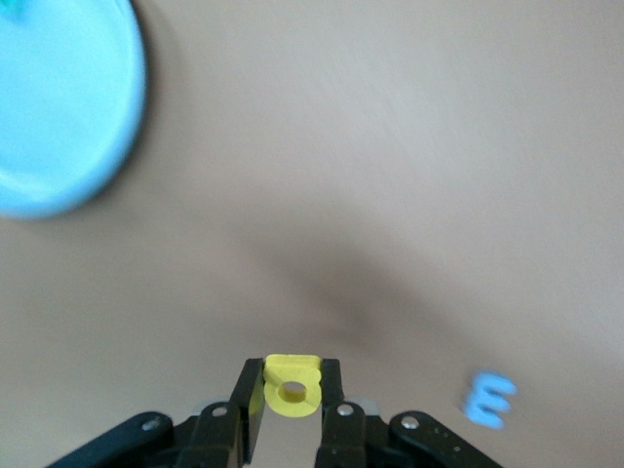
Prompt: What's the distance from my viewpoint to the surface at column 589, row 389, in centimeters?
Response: 25.6 cm

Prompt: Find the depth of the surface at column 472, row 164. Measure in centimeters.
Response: 24.1 cm

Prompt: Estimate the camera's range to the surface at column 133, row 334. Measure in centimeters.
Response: 29.1 cm

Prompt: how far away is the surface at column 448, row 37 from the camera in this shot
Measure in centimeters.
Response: 23.1 cm

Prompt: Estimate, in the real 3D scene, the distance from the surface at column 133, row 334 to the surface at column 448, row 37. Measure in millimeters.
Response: 305 mm

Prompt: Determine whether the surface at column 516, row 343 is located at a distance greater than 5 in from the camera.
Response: Yes

